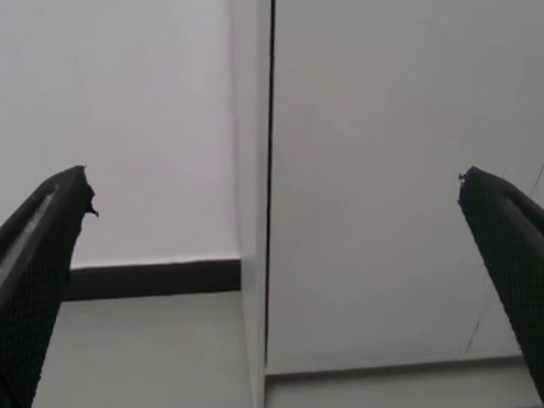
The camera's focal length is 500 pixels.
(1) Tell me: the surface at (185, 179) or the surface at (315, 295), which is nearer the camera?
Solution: The surface at (315, 295).
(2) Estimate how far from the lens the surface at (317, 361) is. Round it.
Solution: 56 cm.
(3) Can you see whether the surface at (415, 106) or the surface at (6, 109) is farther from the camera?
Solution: The surface at (6, 109).
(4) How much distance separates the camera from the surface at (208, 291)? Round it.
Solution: 78 cm.
